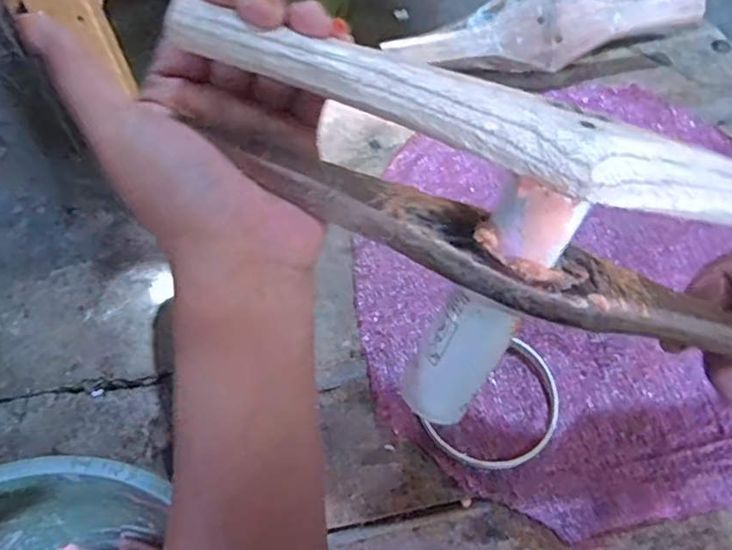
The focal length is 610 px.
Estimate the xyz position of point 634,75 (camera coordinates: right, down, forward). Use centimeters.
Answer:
(23.4, -17.2, 53.9)

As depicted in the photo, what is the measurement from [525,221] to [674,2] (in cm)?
39.2

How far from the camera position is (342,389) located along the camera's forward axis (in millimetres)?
401

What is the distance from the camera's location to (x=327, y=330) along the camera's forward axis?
422mm

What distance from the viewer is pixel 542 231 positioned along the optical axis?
239 millimetres

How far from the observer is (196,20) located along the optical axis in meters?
0.200

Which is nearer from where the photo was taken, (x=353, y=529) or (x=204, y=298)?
(x=204, y=298)

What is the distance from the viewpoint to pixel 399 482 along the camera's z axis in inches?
14.59

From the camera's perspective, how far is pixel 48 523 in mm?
602

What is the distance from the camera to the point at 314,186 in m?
0.230

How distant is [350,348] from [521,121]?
238 mm

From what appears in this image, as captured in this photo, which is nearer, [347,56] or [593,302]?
[347,56]

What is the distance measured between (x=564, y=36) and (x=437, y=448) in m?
0.344

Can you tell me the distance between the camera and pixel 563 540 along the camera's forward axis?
1.156 ft

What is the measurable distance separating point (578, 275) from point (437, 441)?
0.168m

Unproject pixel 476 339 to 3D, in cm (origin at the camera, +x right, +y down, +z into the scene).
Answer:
(4.8, 2.9, 26.6)

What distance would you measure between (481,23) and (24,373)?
66.9 centimetres

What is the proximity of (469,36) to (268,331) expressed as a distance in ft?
1.184

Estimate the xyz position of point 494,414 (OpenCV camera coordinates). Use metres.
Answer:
(0.082, 0.090, 0.392)

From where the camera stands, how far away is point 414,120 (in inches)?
8.19

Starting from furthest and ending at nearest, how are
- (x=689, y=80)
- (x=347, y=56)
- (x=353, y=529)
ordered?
1. (x=689, y=80)
2. (x=353, y=529)
3. (x=347, y=56)

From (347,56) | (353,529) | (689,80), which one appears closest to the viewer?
(347,56)

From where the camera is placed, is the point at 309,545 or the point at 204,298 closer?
the point at 204,298
